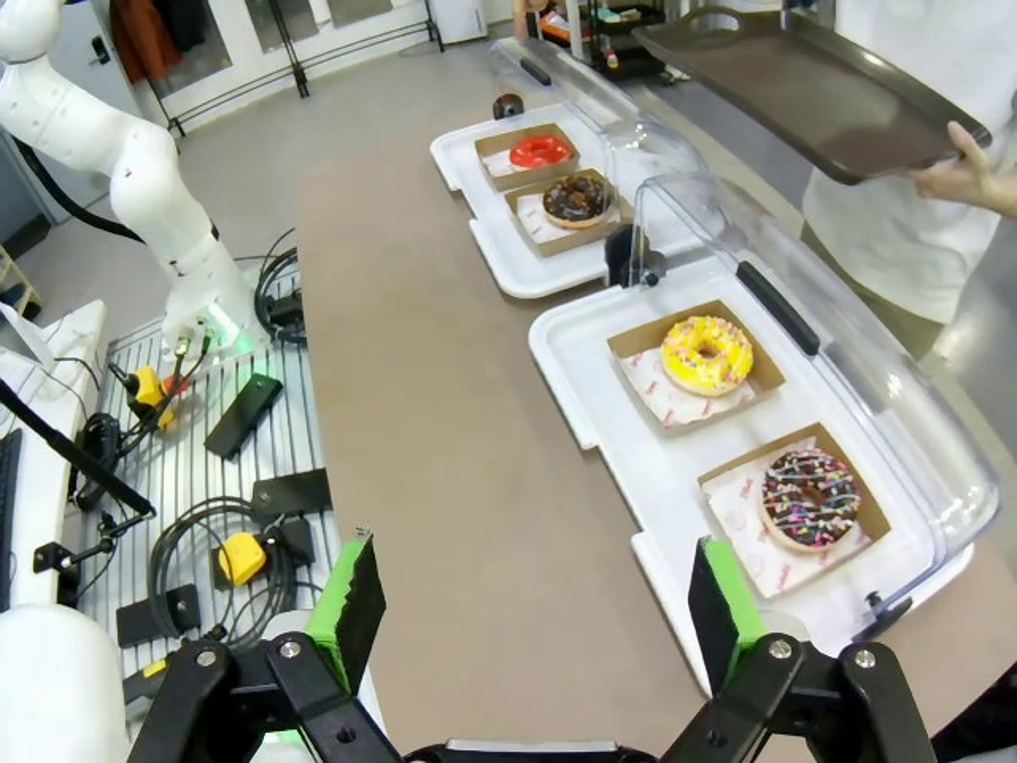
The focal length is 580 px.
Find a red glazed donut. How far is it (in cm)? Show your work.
Position in the image: (534, 151)
Endpoints: (510, 151), (571, 151)
Apparent size = 571 - 510 = 61 px
Actual size: about 9.4 cm
Distance = focal length * actual size / apparent size = 580 * 9.4 / 61 = 89.4 cm
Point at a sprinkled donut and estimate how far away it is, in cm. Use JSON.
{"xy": [811, 491], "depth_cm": 45.0}
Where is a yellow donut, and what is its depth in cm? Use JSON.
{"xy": [704, 353], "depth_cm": 57.4}
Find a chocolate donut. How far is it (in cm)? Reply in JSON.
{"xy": [577, 202], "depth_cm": 75.2}
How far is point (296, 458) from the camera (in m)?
0.784
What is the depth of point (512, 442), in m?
0.579
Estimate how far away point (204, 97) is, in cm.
332.2
